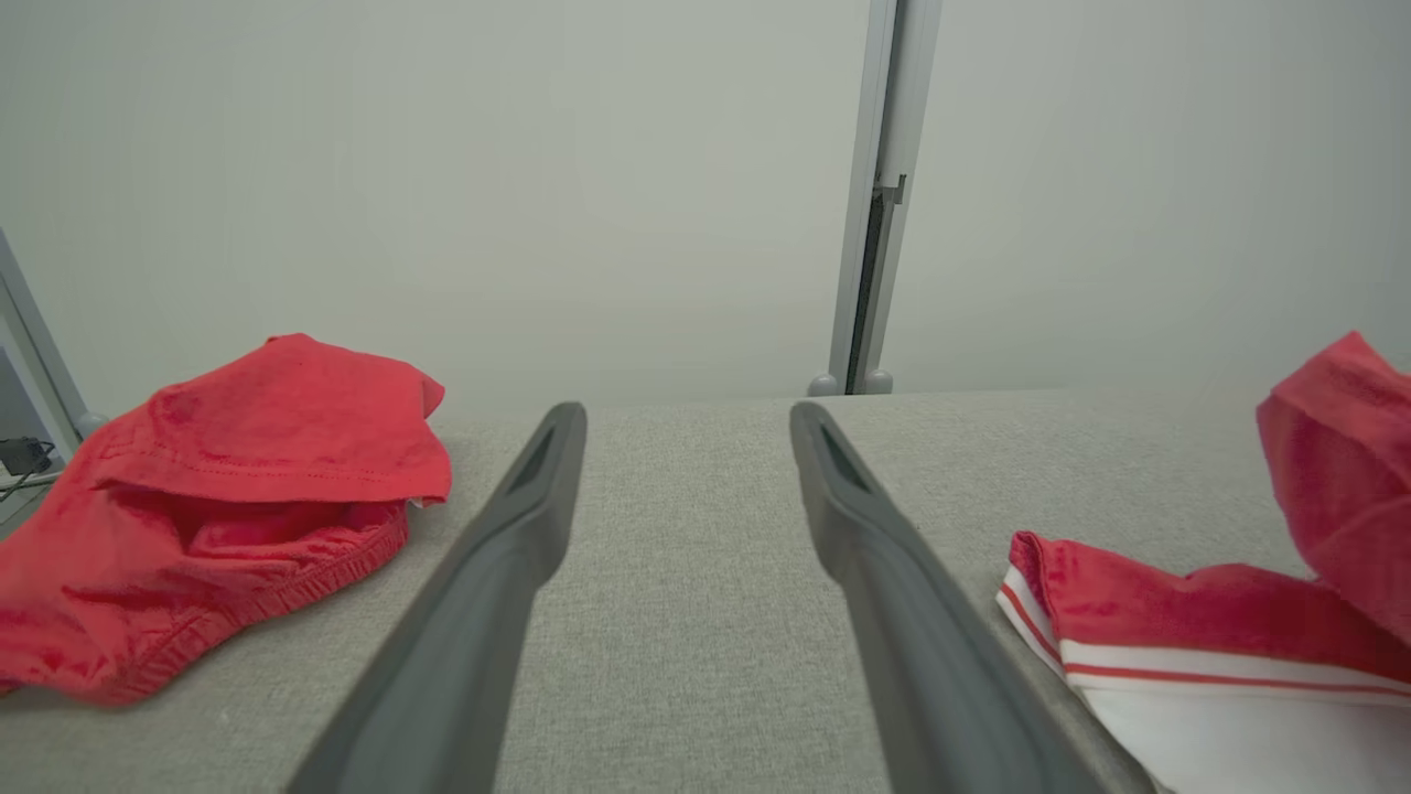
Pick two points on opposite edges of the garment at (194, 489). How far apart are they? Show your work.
True span ≈ 10.2 cm
Opposite edges: (147, 404), (265, 619)
Apparent span = √((265 - 147)² + (619 - 404)²) = 245 px
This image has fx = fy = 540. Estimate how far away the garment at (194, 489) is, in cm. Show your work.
Depth = focal length × true span / apparent span = 540 × 10.2 / 245 = 22.5 cm
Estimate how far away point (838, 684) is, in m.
0.204
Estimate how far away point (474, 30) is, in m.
0.538
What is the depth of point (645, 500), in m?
0.308
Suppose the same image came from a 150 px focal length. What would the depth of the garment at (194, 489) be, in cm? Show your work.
Depth = focal length × true span / apparent span = 150 × 10.2 / 245 = 6.2 cm
